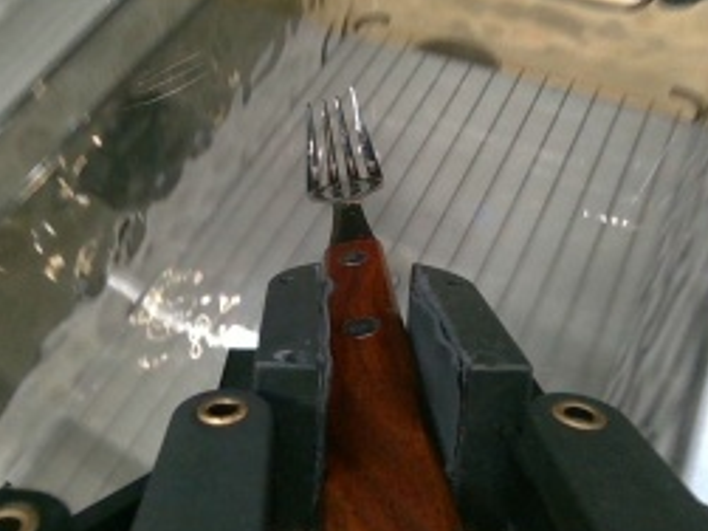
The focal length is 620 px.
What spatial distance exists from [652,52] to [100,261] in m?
0.21

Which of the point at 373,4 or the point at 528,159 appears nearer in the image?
the point at 528,159

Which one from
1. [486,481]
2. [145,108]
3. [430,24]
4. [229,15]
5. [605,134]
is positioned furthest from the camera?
[430,24]

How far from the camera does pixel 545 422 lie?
0.229 feet

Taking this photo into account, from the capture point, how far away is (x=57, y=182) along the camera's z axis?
177 mm

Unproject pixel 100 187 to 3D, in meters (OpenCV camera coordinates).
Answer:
(-0.082, -0.025, 0.193)

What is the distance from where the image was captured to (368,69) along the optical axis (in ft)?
0.88

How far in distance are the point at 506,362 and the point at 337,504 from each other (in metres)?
0.03

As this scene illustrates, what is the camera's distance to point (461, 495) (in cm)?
7.6

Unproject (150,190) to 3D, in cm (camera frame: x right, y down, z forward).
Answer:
(-7.3, -2.7, 21.6)

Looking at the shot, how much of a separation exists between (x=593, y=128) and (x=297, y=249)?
0.12m

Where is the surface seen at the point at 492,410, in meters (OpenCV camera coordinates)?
(0.016, 0.017, 0.075)

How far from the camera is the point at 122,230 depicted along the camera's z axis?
212mm

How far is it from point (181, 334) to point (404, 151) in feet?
0.37

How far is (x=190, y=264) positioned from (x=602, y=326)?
141 mm

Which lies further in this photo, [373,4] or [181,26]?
[373,4]

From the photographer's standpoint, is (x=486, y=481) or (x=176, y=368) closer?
(x=486, y=481)

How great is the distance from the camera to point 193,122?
0.22m

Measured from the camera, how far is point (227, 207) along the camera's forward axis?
0.763 ft

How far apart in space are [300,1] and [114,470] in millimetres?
201

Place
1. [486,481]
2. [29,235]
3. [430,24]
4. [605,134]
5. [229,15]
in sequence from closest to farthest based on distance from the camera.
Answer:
[486,481], [29,235], [229,15], [605,134], [430,24]

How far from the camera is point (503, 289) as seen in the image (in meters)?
0.21

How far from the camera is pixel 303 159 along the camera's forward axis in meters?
0.24
